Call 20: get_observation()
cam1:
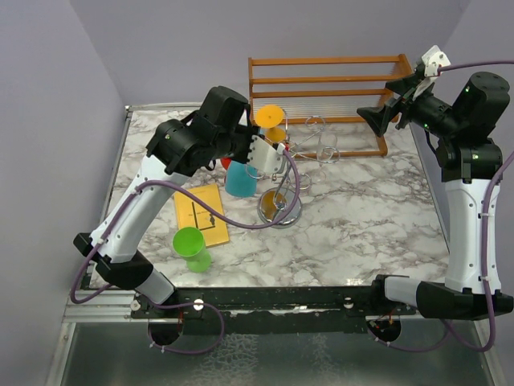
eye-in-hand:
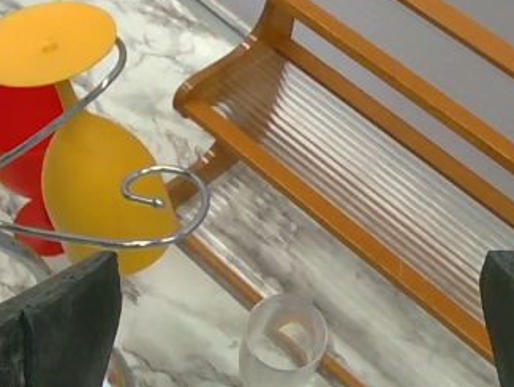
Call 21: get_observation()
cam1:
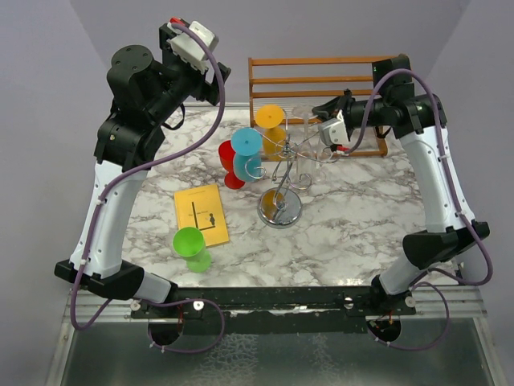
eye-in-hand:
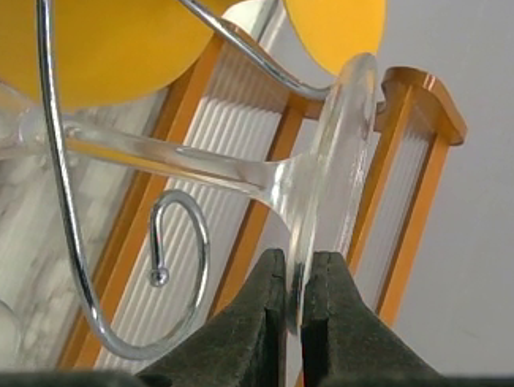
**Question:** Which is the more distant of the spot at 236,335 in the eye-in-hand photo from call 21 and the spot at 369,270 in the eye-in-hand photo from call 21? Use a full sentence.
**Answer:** Of the two, the spot at 236,335 in the eye-in-hand photo from call 21 and the spot at 369,270 in the eye-in-hand photo from call 21, the farther is the spot at 369,270 in the eye-in-hand photo from call 21.

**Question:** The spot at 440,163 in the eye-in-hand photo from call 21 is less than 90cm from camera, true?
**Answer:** Yes.

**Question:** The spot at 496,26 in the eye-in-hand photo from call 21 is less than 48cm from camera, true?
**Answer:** No.

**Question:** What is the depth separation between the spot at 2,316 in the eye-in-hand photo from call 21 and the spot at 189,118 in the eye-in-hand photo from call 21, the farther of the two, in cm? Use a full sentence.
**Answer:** The depth offset of the spot at 189,118 in the eye-in-hand photo from call 21 relative to the spot at 2,316 in the eye-in-hand photo from call 21 is 14cm.

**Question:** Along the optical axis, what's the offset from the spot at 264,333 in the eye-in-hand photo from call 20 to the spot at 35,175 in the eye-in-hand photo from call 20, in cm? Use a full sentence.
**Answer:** Along the depth axis, the spot at 35,175 in the eye-in-hand photo from call 20 lies beyond the spot at 264,333 in the eye-in-hand photo from call 20 by 15cm.

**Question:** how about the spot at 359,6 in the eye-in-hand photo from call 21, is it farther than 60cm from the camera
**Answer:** No.

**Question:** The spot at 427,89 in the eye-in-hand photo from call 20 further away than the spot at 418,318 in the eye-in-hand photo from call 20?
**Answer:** No.

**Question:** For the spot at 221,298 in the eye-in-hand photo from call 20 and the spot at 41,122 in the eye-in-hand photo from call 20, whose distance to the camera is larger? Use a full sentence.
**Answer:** From the camera's viewpoint, the farther of the spot at 221,298 in the eye-in-hand photo from call 20 and the spot at 41,122 in the eye-in-hand photo from call 20 is the spot at 221,298 in the eye-in-hand photo from call 20.

